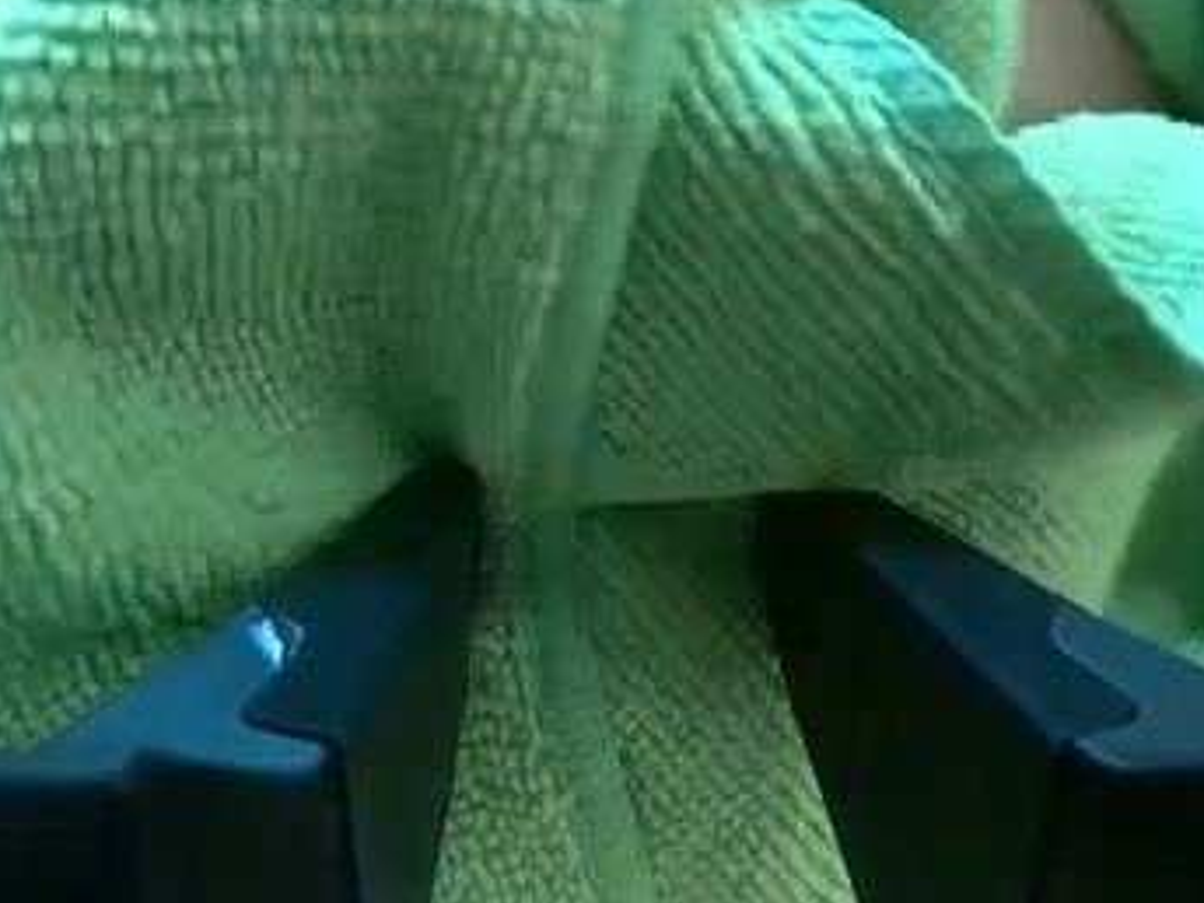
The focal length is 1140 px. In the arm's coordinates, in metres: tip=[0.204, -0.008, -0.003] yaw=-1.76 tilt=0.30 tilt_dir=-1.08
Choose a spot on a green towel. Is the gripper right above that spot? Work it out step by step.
Green towel: at (551, 460)
Where the gripper would land: (647, 520)
Error right in the picture: about -0.012 m
Error up in the picture: about 0.010 m
Picture right, in the arm's axes = (cos(yaw), sin(yaw)) = (cos(-1.76), sin(-1.76)) = (-0.188, -0.982)
Picture up, in the arm's axes = (-sin(yaw), cos(yaw)) = (0.982, -0.188)
Move = error right * picture right + error up * picture up = -0.012 * (-0.188, -0.982) + 0.010 * (0.982, -0.188) = (0.012, 0.010) m
Goal = tip + move = (0.204, -0.008) + (0.012, 0.010) = (0.216, 0.002) m
Distance to move = sqrt(0.012^2 + 0.010^2) = 0.016 m
Lined up (within 0.02 m)? 0.016 < 0.02, so yes
